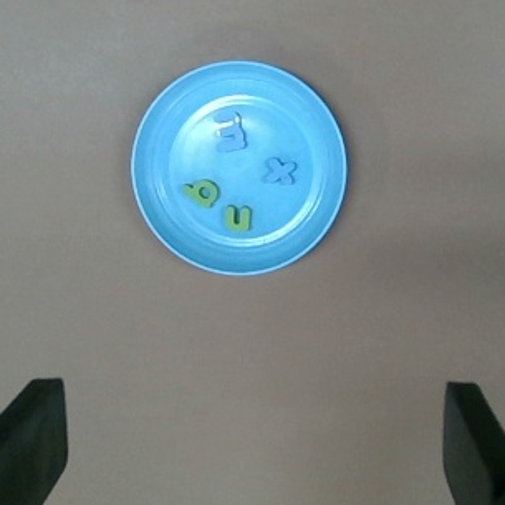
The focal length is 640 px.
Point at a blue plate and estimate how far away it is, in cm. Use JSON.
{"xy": [240, 168], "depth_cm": 61.4}
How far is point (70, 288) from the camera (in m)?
0.635
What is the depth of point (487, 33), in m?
0.600
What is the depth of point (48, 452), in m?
0.142
